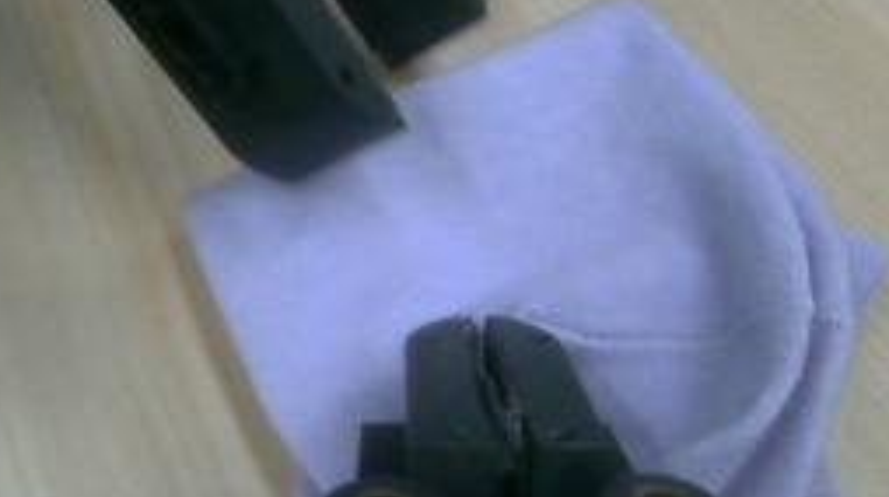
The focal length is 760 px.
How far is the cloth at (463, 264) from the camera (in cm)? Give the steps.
Actual size: about 10.0 cm
Edge pixels: (188, 218), (851, 329)
Size in pixels = sqrt((851 - 188)^2 + (329 - 218)^2) = 672 px
Depth = focal length * actual size / size in pixels = 760 * 10.0 / 672 = 11.3 cm
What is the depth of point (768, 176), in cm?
9.8
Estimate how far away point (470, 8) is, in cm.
13.5
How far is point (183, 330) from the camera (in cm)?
12.7
